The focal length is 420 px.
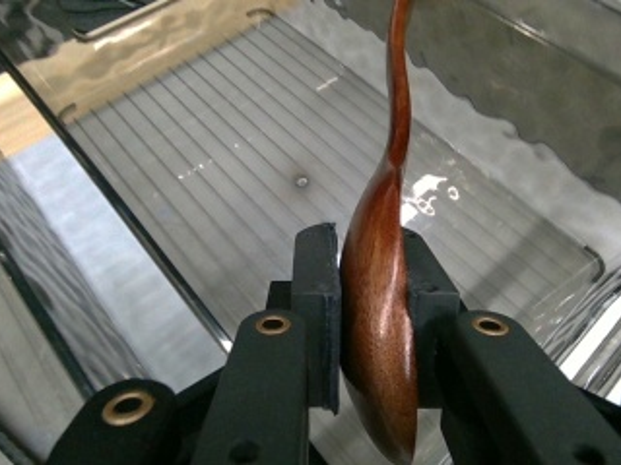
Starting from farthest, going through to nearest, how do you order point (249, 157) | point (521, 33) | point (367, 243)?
point (249, 157), point (521, 33), point (367, 243)

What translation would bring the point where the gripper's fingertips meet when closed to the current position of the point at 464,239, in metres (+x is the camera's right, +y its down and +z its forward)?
(0.059, -0.004, 0.080)

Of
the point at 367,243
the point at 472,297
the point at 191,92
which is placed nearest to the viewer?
the point at 367,243

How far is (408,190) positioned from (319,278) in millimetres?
133

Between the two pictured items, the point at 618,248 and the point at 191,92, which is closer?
the point at 618,248

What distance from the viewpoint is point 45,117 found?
0.226m

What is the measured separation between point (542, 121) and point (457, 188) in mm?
48

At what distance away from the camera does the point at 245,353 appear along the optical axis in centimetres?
6.5

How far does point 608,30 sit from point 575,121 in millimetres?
38

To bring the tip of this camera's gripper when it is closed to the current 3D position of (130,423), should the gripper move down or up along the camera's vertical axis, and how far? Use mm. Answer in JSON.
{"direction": "down", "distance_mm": 18}

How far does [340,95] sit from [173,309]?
145 millimetres

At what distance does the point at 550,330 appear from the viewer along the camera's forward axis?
0.566ft

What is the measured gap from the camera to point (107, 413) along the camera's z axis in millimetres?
57

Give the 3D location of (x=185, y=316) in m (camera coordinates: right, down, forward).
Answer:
(-0.053, 0.036, 0.179)

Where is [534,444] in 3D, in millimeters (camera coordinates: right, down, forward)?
(25, 24, 47)

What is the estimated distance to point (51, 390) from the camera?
165mm

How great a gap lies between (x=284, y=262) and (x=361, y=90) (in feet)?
0.372

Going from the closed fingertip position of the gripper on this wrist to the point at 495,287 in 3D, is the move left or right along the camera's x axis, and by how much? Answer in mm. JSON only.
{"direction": "right", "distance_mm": 69}

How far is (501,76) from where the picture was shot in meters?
0.173

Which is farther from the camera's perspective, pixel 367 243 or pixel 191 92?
pixel 191 92

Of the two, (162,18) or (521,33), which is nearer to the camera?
(521,33)

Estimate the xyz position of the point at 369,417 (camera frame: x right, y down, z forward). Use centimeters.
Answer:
(1.1, 3.4, 7.7)

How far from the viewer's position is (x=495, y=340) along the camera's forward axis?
0.220 ft

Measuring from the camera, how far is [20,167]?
0.217m

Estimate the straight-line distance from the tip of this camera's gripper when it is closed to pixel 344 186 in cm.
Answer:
10.1

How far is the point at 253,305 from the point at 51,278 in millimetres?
76

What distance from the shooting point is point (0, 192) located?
158 millimetres
